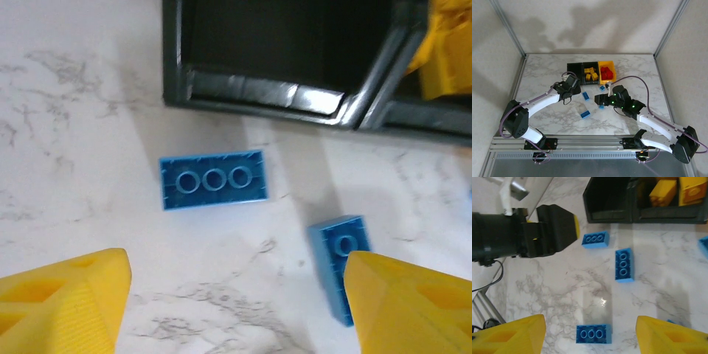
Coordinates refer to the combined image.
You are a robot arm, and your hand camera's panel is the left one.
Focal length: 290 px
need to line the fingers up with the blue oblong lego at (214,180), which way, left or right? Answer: left
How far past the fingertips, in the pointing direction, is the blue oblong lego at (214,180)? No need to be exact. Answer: ~8 cm
